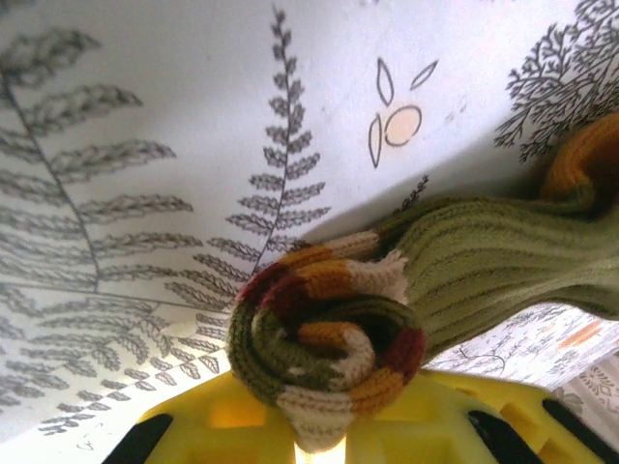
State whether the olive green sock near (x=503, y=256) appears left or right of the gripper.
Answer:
right
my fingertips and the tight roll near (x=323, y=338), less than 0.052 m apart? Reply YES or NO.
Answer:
YES
